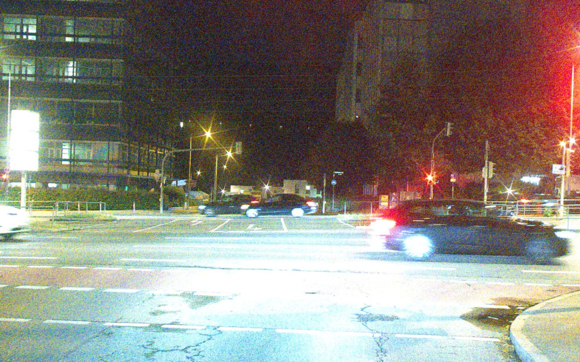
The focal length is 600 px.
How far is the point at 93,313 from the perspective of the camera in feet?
25.4

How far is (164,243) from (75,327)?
455 inches

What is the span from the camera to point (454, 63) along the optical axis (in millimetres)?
56992

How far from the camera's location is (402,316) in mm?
7875

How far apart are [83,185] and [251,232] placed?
4235 cm

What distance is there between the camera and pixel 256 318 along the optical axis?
300 inches

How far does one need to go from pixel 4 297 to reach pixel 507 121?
48715 millimetres

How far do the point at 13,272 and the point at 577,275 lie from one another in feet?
36.2

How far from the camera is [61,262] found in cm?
1322

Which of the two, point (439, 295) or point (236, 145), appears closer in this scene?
point (439, 295)

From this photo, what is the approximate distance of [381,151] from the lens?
171 ft

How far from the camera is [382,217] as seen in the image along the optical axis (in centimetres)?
1465

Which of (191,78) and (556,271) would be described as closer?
(556,271)

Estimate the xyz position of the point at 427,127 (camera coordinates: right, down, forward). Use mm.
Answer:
(12172, -4508, 52883)

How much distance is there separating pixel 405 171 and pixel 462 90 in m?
8.76

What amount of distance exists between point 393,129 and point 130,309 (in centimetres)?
4589

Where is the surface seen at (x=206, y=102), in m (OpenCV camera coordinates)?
(-3.79, -3.39, 27.82)

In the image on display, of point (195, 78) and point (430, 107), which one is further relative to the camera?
point (430, 107)

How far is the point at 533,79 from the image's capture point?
50.2 m

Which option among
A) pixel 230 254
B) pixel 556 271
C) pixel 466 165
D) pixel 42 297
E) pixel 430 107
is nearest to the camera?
pixel 42 297

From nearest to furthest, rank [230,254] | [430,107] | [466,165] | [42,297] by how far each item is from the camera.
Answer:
[42,297]
[230,254]
[430,107]
[466,165]

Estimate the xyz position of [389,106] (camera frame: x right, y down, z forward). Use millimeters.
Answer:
(8994, -6466, 54486)

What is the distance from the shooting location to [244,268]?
12.6 meters
